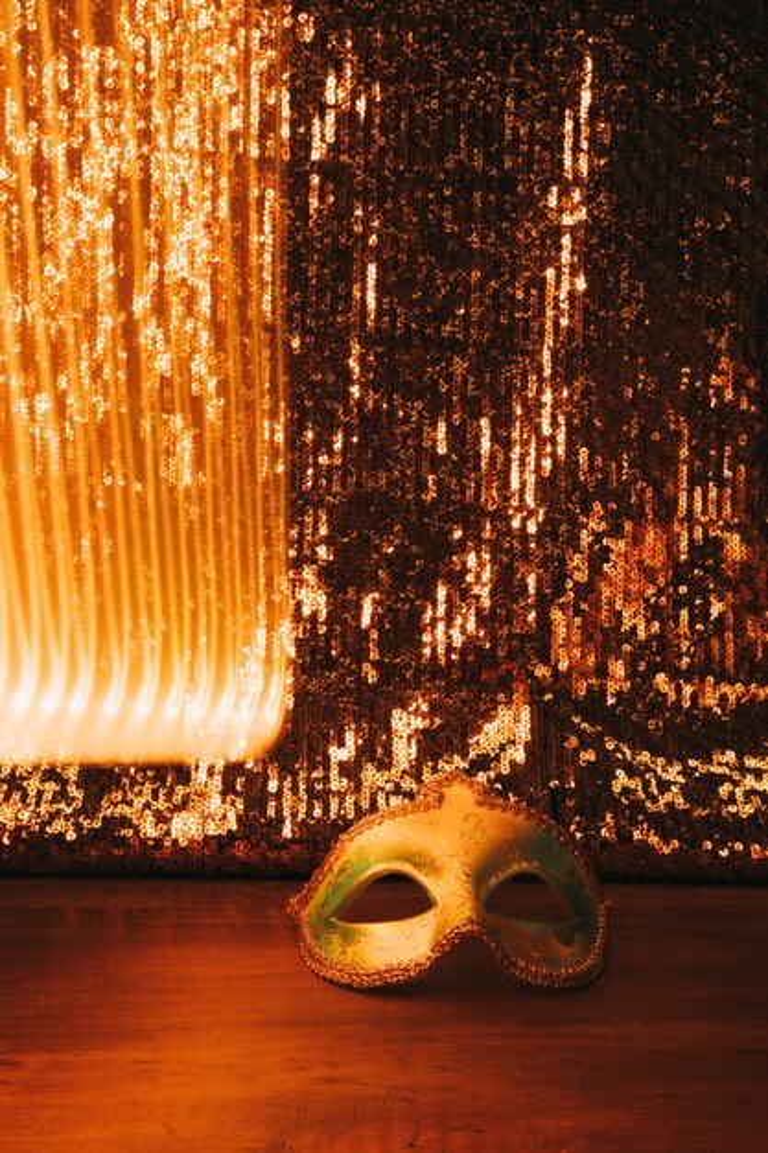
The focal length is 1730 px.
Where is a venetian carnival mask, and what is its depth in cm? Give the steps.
Position in the image: (455, 890)
Edge pixels: (293, 897), (599, 890)
Size in the image = √((599 − 293)² + (897 − 890)²) = 306 px
Actual size ≈ 17.0 cm
Distance from the camera = focal length × actual size / size in the image = 1730 × 17.0 / 306 = 96.1 cm
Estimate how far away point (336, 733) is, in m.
1.215
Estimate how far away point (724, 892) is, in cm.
111.6
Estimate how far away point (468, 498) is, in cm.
126.1
